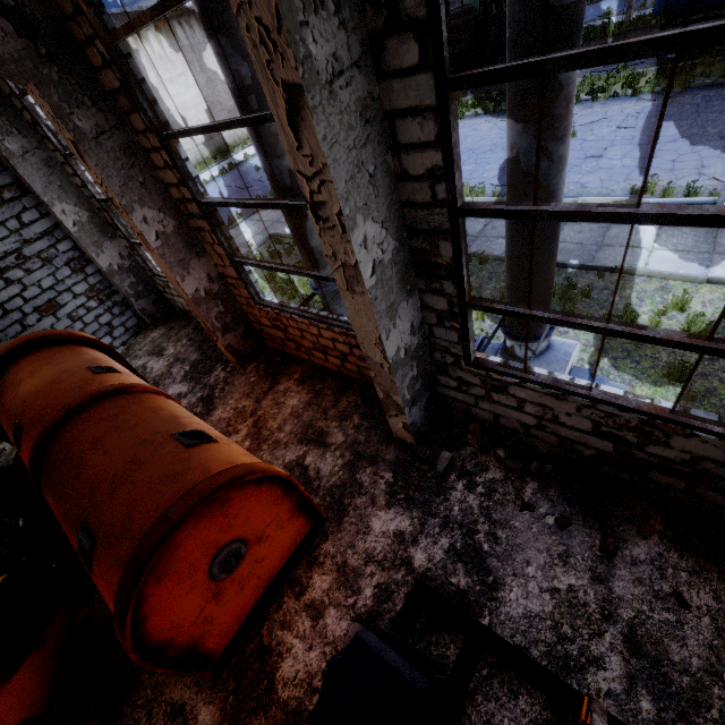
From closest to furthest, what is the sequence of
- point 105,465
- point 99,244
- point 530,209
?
point 530,209 → point 105,465 → point 99,244

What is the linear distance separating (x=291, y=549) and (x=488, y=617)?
2.54 metres

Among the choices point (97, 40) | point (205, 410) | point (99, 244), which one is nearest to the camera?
point (97, 40)

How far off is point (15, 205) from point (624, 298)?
43.0ft

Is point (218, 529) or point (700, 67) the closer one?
point (218, 529)

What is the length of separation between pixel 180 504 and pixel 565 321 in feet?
13.2

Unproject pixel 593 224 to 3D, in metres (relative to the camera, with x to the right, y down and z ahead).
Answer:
(5.84, -3.49, 9.18)

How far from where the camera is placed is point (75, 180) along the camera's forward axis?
27.4ft

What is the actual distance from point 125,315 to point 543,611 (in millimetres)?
11514

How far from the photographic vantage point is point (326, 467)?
19.1 ft

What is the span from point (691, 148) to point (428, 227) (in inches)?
479

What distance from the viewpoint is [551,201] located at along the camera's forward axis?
149 inches

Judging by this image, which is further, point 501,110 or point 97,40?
point 501,110

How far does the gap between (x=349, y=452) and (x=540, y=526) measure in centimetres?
285

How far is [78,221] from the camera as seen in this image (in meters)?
8.63

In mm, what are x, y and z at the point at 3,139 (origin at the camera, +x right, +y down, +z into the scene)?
(-7287, -4524, 7367)

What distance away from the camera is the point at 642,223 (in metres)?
2.54

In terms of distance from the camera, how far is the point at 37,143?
7.76 meters

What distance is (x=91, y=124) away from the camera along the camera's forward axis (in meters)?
5.10

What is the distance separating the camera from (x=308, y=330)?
6695 mm

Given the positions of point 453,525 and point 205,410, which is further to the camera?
point 205,410

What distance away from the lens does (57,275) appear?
8.90m

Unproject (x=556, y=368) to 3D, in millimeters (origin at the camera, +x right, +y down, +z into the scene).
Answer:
(2766, 89, 5160)
